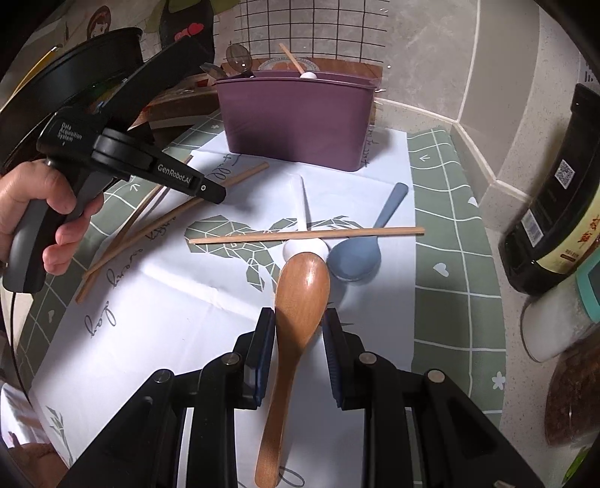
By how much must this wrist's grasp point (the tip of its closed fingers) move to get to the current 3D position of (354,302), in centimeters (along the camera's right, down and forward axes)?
(3.6, -0.4, 2.3)

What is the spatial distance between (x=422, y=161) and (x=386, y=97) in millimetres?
142

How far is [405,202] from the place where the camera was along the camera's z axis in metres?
0.220

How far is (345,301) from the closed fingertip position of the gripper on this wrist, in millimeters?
39

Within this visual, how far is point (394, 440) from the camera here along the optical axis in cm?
3.9

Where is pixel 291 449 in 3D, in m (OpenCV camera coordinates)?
(-0.004, 0.109, 0.095)

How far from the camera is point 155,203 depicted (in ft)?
0.730

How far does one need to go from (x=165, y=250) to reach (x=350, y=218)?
0.558ft

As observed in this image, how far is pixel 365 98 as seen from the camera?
181 mm

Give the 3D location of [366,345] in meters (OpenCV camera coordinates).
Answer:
(0.041, 0.056, 0.129)

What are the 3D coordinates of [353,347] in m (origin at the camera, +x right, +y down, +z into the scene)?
(0.021, 0.036, 0.084)

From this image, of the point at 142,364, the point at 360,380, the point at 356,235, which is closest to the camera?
the point at 360,380

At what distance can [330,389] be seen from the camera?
4.53 inches

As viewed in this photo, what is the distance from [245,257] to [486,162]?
0.294 metres

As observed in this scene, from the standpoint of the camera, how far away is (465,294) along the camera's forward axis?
0.147 m

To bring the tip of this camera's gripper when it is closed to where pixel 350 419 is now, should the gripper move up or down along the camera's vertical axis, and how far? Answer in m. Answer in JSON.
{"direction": "down", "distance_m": 0.057}

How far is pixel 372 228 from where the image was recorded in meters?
0.187

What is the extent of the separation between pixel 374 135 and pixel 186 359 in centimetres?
37.5

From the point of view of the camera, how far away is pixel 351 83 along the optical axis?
174 millimetres

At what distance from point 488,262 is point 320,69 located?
38.1cm

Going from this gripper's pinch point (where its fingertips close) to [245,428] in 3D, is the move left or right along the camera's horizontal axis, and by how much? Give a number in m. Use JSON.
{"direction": "left", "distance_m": 0.032}

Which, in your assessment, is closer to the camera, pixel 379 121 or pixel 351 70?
pixel 351 70

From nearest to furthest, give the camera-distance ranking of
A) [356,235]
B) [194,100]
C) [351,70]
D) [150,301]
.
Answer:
[150,301] → [356,235] → [351,70] → [194,100]

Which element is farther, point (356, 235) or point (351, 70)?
point (351, 70)

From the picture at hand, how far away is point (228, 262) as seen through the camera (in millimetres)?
176

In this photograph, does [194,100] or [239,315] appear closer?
[239,315]

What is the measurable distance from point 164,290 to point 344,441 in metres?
0.161
